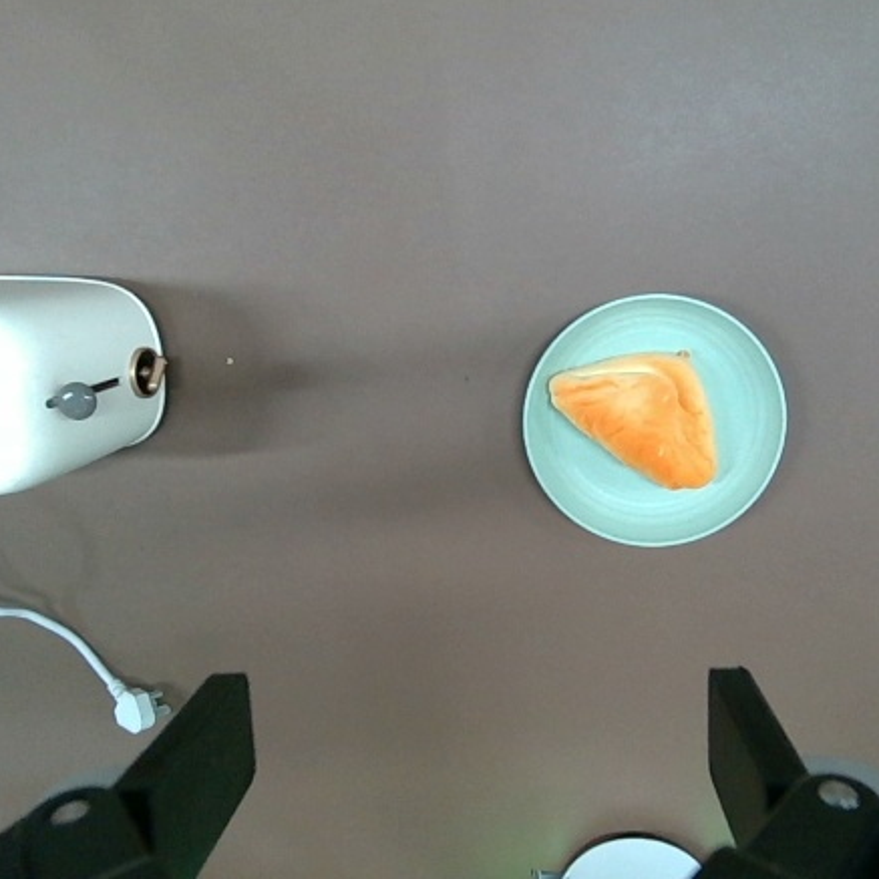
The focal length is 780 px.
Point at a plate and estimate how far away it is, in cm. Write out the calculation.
Position in the image: (614, 501)
Edges: (523, 420), (785, 420)
Apparent size = 785 - 523 = 262 px
True size ≈ 20.0 cm
Depth = focal length × true size / apparent size = 780 × 20.0 / 262 = 59.5 cm
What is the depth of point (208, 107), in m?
0.583
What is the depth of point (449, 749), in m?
0.694
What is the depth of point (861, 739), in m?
0.664
